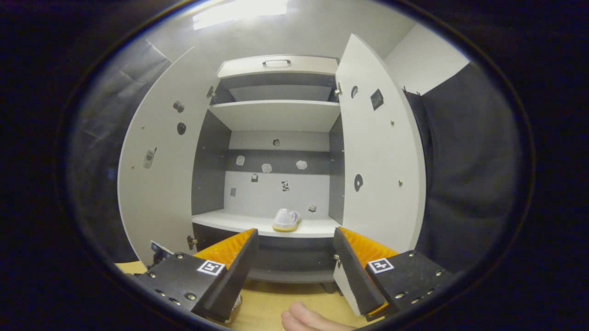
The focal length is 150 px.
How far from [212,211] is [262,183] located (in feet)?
0.90

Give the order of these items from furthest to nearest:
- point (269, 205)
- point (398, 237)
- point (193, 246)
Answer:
point (269, 205) → point (193, 246) → point (398, 237)

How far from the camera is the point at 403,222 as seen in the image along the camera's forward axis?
13.7 centimetres

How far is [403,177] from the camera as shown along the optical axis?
0.15 meters

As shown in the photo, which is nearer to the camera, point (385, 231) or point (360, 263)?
point (360, 263)

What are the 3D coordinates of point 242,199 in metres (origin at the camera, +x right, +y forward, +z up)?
(-0.252, 0.660, -0.167)

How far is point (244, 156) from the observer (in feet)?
2.27

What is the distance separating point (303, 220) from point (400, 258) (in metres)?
0.51

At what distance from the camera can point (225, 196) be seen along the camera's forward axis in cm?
65.8

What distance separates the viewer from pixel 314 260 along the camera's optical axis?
0.51 m

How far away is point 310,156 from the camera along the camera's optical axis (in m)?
0.69

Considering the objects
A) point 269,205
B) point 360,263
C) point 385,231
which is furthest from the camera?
point 269,205

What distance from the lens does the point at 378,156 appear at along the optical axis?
0.22m

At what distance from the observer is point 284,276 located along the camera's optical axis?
387mm

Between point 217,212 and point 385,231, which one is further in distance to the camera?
point 217,212

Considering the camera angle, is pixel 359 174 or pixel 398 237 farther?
pixel 359 174

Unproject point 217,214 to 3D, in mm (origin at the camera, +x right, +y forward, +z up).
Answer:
(-309, 504, -206)

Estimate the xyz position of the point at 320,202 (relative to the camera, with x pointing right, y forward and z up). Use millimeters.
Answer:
(117, 658, -173)

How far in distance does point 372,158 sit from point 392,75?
175mm

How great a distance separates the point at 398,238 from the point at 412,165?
10.9 centimetres

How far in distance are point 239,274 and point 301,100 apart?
52.2 cm

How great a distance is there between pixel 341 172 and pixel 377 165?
0.25 m

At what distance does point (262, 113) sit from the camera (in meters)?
0.53
